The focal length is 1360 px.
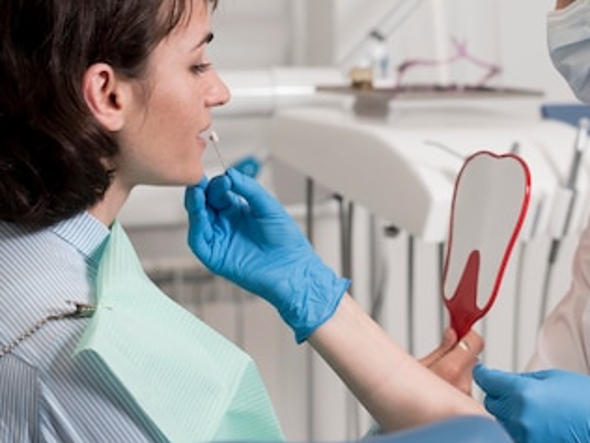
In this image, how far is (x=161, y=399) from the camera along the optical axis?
1.03m

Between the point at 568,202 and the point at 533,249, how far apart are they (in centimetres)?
91

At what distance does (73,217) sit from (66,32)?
0.16 meters

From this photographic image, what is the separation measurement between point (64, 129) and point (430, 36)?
1.33 m

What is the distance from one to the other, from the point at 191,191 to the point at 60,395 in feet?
1.32

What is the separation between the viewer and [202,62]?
1.24 meters

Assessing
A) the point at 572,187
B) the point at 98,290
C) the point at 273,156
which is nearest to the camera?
the point at 98,290

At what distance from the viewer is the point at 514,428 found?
1.26 meters

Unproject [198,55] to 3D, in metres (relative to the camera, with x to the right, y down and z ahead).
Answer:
(-0.09, -0.15, 1.23)

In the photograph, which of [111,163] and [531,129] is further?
[531,129]

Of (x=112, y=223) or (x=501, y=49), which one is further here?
(x=501, y=49)

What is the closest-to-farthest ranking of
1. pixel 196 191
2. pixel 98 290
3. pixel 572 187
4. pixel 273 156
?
pixel 98 290 → pixel 196 191 → pixel 572 187 → pixel 273 156

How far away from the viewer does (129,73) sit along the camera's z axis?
1183mm

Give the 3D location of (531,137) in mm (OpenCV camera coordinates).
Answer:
(359, -128, 2048)

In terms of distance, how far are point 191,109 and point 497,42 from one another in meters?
1.23

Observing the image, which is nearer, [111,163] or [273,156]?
[111,163]

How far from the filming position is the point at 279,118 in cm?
245

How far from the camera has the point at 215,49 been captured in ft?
9.27

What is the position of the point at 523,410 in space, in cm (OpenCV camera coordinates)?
(21, 17, 125)

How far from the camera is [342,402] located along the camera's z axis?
285cm

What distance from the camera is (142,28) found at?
3.82 ft

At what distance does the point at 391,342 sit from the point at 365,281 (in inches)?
54.8

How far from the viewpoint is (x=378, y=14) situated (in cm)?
273
